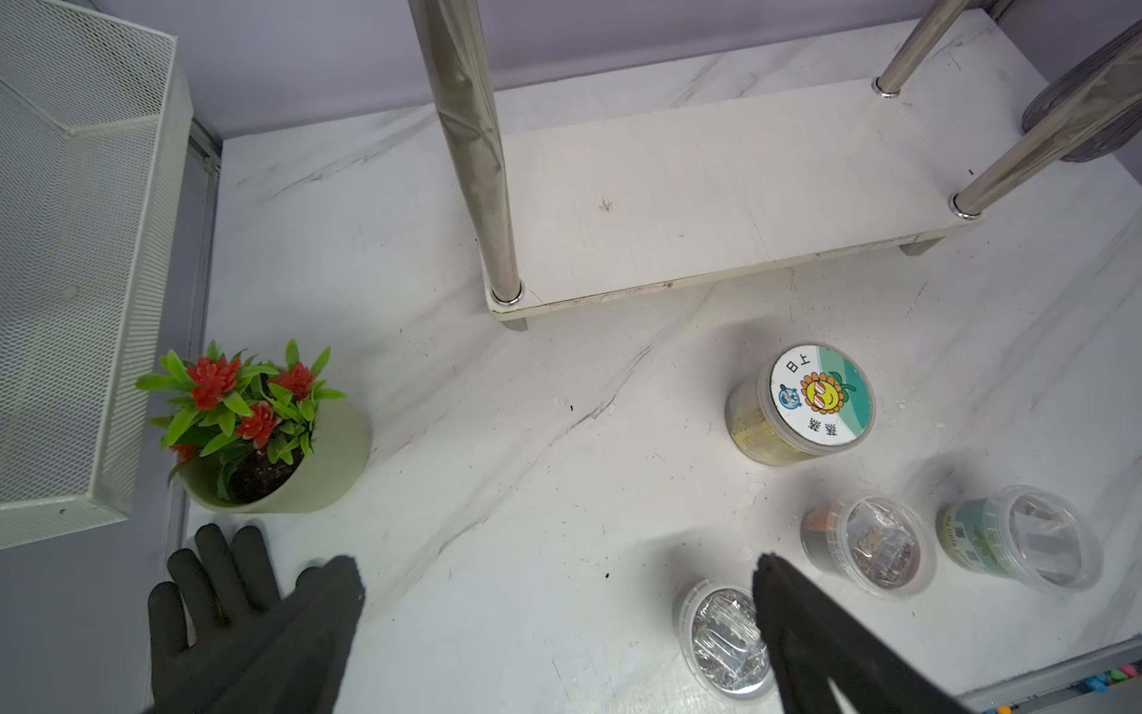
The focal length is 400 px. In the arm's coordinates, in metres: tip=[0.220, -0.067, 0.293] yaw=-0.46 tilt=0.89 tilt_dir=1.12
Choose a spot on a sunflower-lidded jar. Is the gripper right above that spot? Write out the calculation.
Sunflower-lidded jar: pixel (803, 410)
Where the gripper would land: (563, 554)
Gap right in the image: about 0.183 m
Gap up in the image: about 0.094 m
Image right, in the arm's axes = (cos(yaw), sin(yaw)) = (cos(-0.46), sin(-0.46)) = (0.896, -0.444)
Image up, in the arm's axes = (-sin(yaw), cos(yaw)) = (0.444, 0.896)
Move = gap right * image right + gap up * image up = 0.183 * (0.896, -0.444) + 0.094 * (0.444, 0.896) = (0.206, 0.003) m
New position = tip + move = (0.220, -0.067) + (0.206, 0.003) = (0.426, -0.064) m
Length of the move = sqrt(0.206^2 + 0.003^2) = 0.206 m
Lined up (within 0.02 m)? 0.206 >= 0.02, so no
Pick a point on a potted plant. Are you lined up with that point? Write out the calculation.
Potted plant: pixel (267, 437)
Where the gripper would land: (563, 554)
Gap right in the image: about -0.201 m
Gap up in the image: about 0.069 m
Image right, in the arm's axes = (cos(yaw), sin(yaw)) = (cos(-0.46), sin(-0.46)) = (0.896, -0.444)
Image up, in the arm's axes = (-sin(yaw), cos(yaw)) = (0.444, 0.896)
Move = gap right * image right + gap up * image up = -0.201 * (0.896, -0.444) + 0.069 * (0.444, 0.896) = (-0.149, 0.151) m
New position = tip + move = (0.220, -0.067) + (-0.149, 0.151) = (0.071, 0.084) m
Length of the move = sqrt((-0.149)^2 + 0.151^2) = 0.212 m
Lined up (within 0.02 m)? 0.212 >= 0.02, so no
